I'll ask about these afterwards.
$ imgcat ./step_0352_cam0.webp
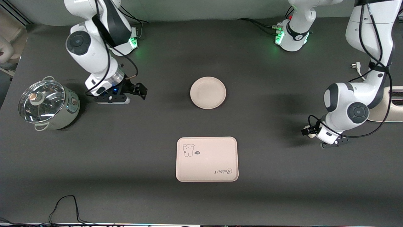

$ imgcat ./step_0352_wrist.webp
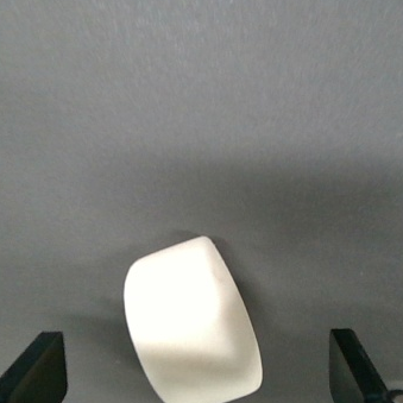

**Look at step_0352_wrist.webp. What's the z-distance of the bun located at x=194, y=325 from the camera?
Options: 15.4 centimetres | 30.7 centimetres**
15.4 centimetres

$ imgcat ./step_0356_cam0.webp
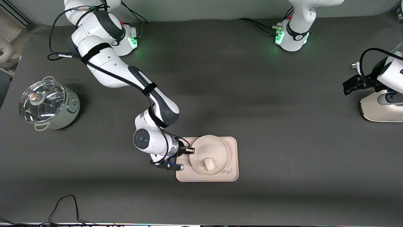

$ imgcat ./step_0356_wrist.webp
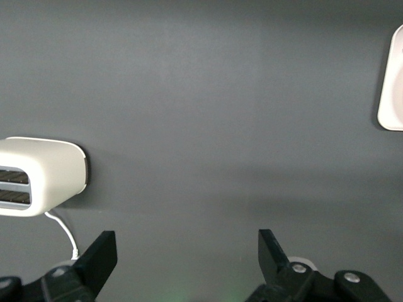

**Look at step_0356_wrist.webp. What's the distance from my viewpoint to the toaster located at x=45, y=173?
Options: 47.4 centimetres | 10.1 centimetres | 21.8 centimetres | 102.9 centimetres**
47.4 centimetres

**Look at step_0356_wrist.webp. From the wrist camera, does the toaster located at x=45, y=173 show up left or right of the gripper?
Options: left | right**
left

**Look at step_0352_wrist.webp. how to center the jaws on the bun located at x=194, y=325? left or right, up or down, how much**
left by 0.1 centimetres, up by 1.7 centimetres

